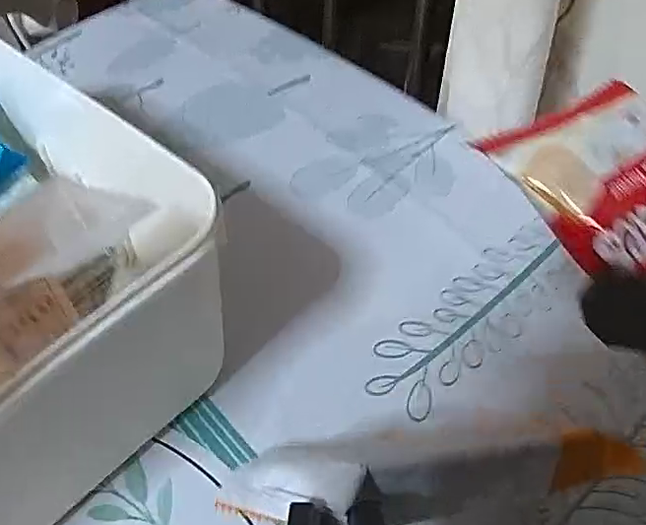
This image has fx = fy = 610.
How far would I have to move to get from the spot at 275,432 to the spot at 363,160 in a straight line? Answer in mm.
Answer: About 159 millimetres.
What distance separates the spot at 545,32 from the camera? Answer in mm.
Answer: About 269 millimetres.
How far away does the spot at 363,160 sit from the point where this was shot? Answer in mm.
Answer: About 320 millimetres.
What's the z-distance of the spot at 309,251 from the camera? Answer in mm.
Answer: About 278 millimetres.
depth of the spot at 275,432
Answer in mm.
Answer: About 221 millimetres.
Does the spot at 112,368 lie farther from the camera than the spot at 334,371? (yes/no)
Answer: No.
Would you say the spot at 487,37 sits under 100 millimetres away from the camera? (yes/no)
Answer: No.
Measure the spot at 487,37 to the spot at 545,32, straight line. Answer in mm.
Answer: About 30 millimetres.
